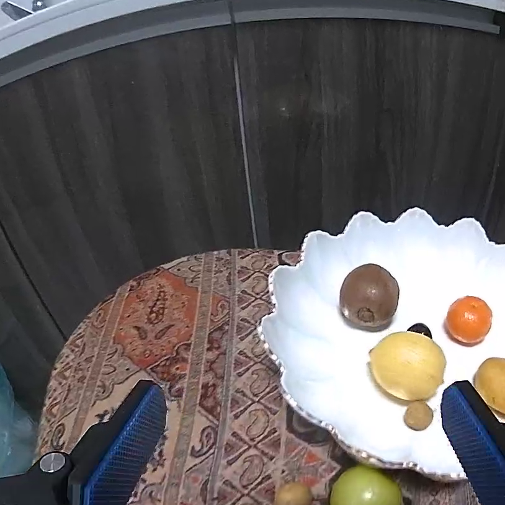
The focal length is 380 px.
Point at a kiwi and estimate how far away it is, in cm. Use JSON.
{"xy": [369, 293], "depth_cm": 33.5}
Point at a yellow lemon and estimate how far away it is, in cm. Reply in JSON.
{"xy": [407, 365], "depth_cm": 27.4}
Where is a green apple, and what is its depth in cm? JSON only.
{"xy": [366, 498], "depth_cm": 21.3}
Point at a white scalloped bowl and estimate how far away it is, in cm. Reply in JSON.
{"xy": [308, 355], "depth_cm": 32.3}
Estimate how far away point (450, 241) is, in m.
0.389
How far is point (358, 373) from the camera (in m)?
0.325
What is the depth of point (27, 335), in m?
0.596
